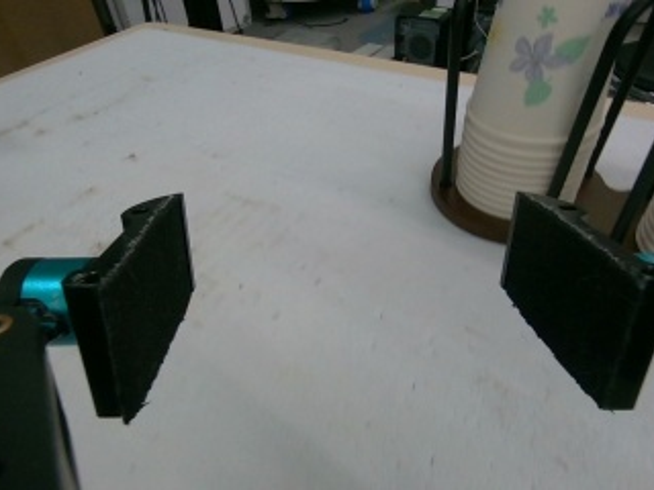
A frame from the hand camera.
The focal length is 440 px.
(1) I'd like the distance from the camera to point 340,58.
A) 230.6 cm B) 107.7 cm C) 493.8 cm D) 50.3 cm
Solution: D)
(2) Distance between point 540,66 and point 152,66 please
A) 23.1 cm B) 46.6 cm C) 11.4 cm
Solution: B)
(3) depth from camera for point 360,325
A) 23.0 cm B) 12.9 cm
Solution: A)
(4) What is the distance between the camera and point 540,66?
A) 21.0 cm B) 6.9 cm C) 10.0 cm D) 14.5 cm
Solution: A)
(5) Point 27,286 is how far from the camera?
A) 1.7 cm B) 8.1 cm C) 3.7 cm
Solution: B)
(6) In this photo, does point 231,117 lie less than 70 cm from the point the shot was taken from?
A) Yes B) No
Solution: A)
